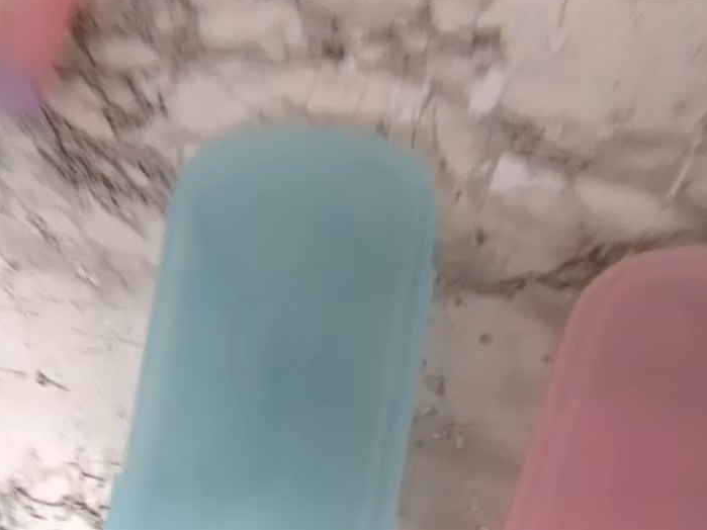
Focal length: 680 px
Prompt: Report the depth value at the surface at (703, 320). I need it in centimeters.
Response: 18.6 centimetres

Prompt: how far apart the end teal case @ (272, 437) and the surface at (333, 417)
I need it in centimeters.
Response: 1.8 centimetres

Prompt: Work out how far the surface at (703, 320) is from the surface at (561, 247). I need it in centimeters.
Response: 3.5 centimetres

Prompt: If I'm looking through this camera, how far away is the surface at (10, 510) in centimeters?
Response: 19.4 centimetres

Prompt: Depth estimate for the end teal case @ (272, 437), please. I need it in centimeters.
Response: 19.1 centimetres

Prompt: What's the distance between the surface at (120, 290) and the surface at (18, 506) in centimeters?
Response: 7.4 centimetres

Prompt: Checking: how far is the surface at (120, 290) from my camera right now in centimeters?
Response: 20.8 centimetres

